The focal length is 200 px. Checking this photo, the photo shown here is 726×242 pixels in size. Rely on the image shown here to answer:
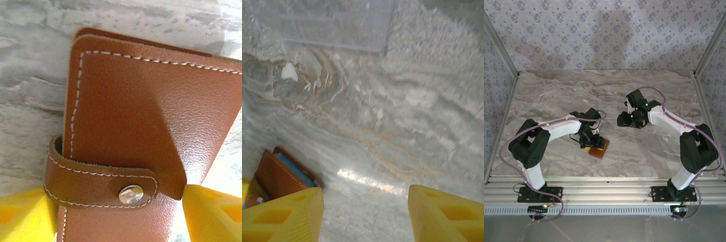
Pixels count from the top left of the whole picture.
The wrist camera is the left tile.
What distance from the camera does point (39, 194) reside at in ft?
0.254

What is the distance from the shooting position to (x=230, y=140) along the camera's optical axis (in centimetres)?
12.4

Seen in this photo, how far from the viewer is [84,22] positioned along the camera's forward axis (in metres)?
0.064

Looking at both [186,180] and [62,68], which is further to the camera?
[186,180]

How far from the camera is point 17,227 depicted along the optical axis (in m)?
0.057

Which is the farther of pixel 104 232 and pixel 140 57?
pixel 104 232

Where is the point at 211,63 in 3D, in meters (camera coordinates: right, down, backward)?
(0.030, -0.019, -0.065)

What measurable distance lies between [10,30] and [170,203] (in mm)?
94

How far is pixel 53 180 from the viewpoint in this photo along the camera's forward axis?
72 millimetres

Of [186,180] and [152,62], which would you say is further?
[186,180]

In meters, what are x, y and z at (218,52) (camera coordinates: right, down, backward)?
(0.043, -0.031, -0.088)

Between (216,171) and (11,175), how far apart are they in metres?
0.125

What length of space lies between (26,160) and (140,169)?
4.8 centimetres

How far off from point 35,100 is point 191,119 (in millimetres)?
58

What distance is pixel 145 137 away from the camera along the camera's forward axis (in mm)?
72

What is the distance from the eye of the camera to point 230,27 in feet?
0.275

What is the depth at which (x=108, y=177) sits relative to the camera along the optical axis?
72 mm

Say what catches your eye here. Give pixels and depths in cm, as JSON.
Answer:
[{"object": "card holder", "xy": [157, 121], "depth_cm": 7.0}]
